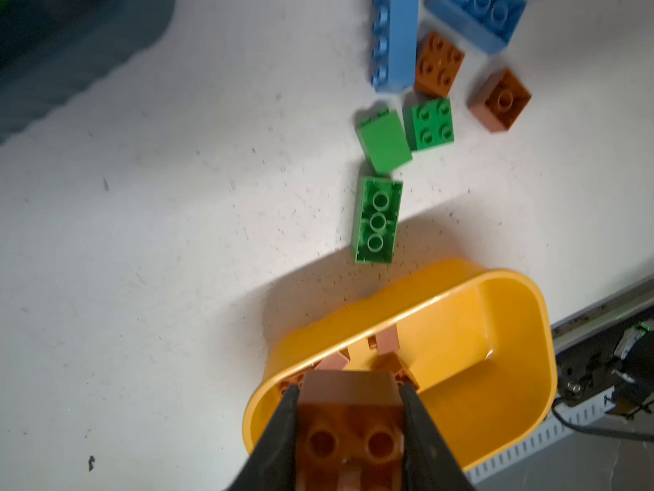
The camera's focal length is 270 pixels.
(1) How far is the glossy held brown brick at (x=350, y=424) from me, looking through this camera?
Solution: 7.7 cm
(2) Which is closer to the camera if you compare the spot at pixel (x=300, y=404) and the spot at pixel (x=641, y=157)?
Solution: the spot at pixel (x=300, y=404)
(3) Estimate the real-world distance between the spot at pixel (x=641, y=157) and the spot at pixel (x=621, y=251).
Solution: 9.2 cm
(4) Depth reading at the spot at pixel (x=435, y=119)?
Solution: 20.3 cm
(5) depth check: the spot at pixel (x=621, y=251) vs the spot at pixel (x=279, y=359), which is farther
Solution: the spot at pixel (x=621, y=251)
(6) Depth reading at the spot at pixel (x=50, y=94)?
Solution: 16.8 cm
